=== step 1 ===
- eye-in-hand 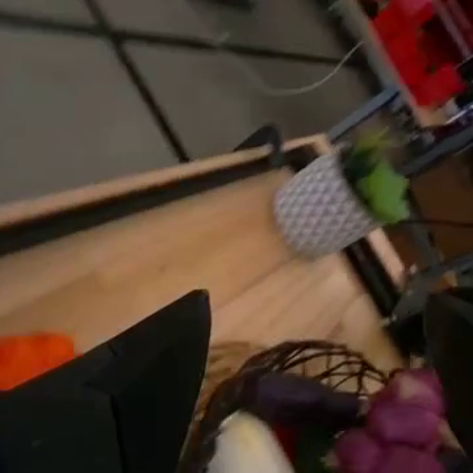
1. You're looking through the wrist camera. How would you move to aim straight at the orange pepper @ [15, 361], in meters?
left by 0.177 m; down by 0.103 m
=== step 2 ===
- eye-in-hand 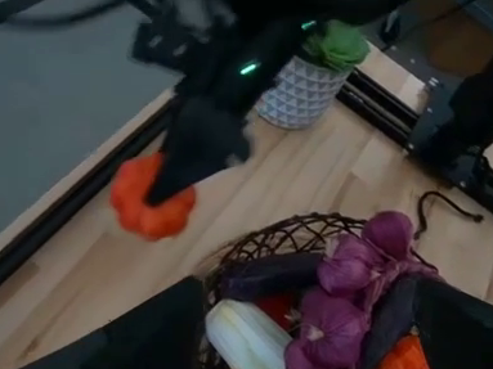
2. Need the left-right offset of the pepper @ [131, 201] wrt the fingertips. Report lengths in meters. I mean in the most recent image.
left by 0.134 m
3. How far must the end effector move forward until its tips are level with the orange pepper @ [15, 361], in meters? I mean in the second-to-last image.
0.120 m
